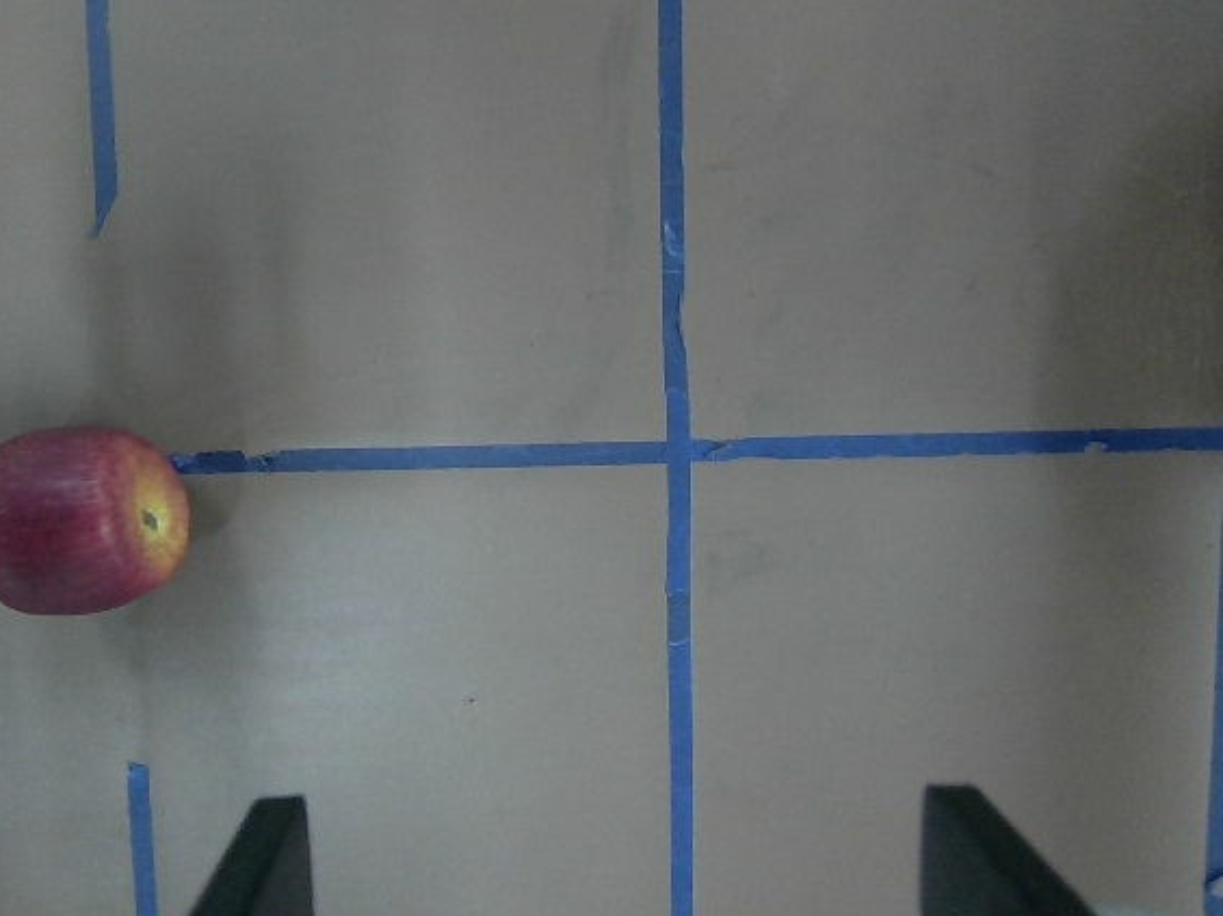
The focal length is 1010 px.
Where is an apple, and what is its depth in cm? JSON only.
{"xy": [76, 514], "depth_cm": 38.4}
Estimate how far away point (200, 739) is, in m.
0.458
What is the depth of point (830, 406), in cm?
43.2
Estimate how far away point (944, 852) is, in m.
0.137
